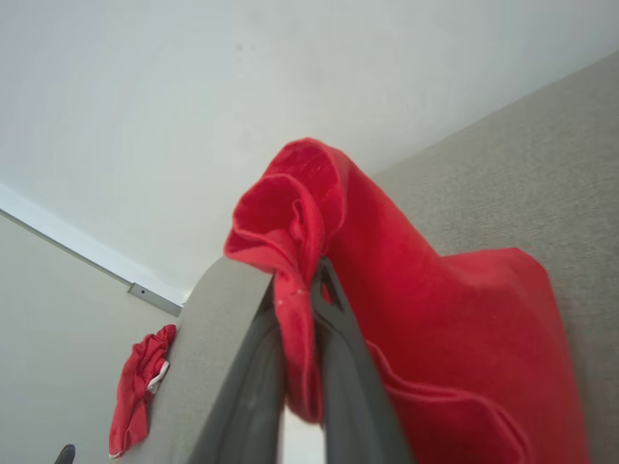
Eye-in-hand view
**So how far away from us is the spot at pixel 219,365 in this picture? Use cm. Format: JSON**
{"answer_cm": 40.1}

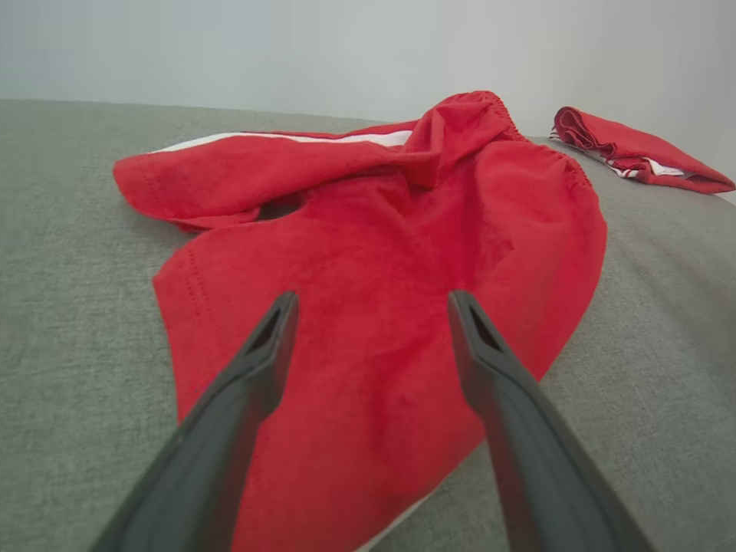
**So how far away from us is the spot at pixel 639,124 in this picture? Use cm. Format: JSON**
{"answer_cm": 73.4}

